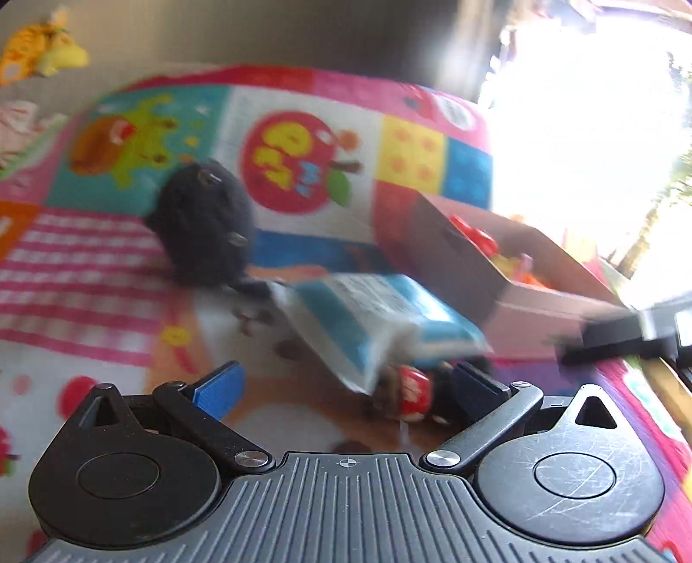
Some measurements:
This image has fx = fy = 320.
the small red-and-black toy @ <411, 394> depth (from camera):
15.5cm
distance camera to the dark plush toy @ <201, 224>:
18.0cm
excess range of pixel <354, 231> relative to pixel <225, 333>:
18.2cm
sensor-to-colourful play mat @ <85, 268> distance:
19.9cm
pixel <472, 74> z distance from camera:
61.5cm
